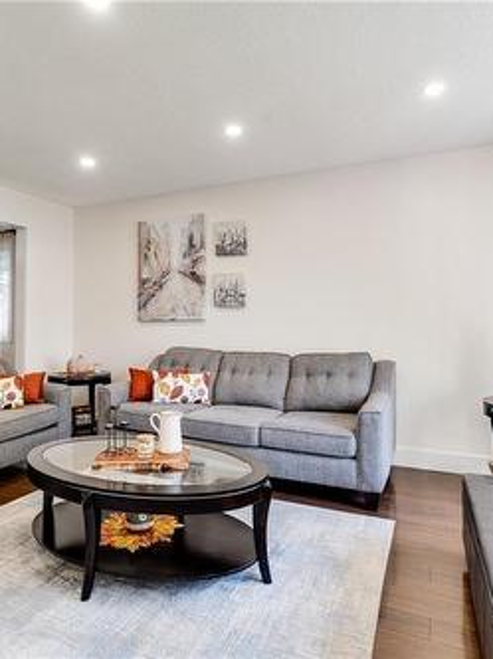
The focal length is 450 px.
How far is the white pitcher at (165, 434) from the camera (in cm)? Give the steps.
Endpoints: (166, 409), (166, 454)
Actual size: about 22.0 cm
Apparent size = 454 - 409 = 45 px
Depth = focal length * actual size / apparent size = 450 * 22.0 / 45 = 220.0 cm
